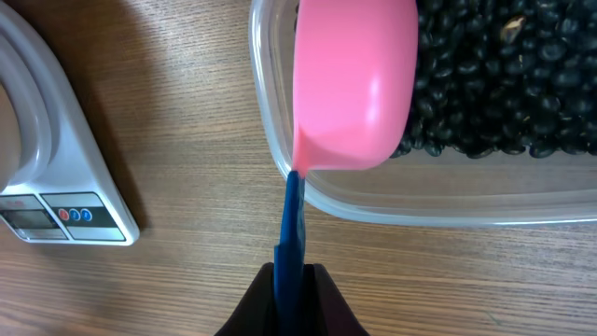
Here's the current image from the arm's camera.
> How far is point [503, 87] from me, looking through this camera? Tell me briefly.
The z-distance from the camera to point [503, 87] is 14.3 cm.
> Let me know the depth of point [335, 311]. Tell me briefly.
The distance from the camera to point [335, 311] is 6.4 cm.
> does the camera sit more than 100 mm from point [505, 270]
Yes
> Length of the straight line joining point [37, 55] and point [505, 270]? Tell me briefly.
The distance separating point [37, 55] and point [505, 270] is roughly 35.5 cm.
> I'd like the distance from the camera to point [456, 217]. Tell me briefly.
From where the picture was taken, point [456, 217] is about 12.5 cm away.
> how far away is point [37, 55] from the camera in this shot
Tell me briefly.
The camera is separated from point [37, 55] by 20.5 cm.
